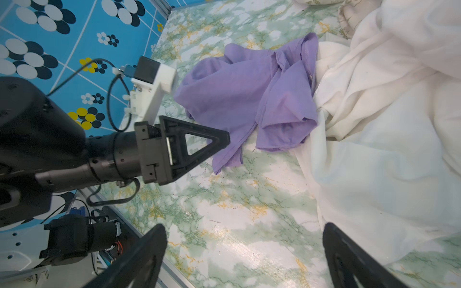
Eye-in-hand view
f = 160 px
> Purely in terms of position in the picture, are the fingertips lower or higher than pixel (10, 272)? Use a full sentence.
In the picture, the fingertips appear higher than pixel (10, 272).
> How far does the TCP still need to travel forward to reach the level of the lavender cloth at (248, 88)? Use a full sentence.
Only counting the approach direction, the lavender cloth at (248, 88) is forward of the fingertip plane by 29.5 centimetres.
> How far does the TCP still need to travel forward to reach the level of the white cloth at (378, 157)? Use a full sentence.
Only counting the approach direction, the white cloth at (378, 157) is forward of the fingertip plane by 6.1 centimetres.
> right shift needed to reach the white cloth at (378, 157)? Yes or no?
yes
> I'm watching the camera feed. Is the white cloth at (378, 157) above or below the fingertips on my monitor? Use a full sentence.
In the picture, the white cloth at (378, 157) is above the fingertips.
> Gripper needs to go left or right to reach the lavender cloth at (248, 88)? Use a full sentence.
With the gripper as reference, the lavender cloth at (248, 88) sits to the right.
